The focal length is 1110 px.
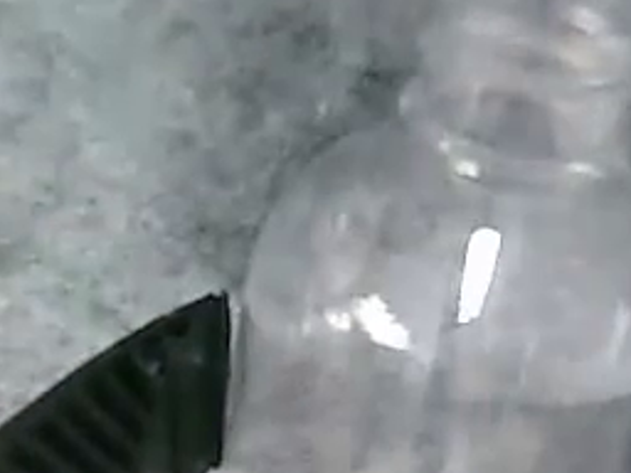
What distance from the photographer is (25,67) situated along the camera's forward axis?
119 millimetres

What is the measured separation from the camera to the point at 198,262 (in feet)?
0.43

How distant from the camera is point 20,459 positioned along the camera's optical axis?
0.337ft

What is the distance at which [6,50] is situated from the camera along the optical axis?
0.387ft

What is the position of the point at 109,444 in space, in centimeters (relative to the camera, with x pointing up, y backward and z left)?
(-2.0, -10.7, 1.9)

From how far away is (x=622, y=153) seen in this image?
4.93 inches

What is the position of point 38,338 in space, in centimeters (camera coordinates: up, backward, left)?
(-1.2, -13.7, 3.4)

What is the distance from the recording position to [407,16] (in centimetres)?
11.8

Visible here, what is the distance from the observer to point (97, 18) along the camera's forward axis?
11.7 centimetres

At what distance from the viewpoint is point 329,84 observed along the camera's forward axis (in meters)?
0.12

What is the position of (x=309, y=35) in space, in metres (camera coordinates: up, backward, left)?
(0.022, -0.118, 0.001)

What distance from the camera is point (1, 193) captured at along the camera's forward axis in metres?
0.13
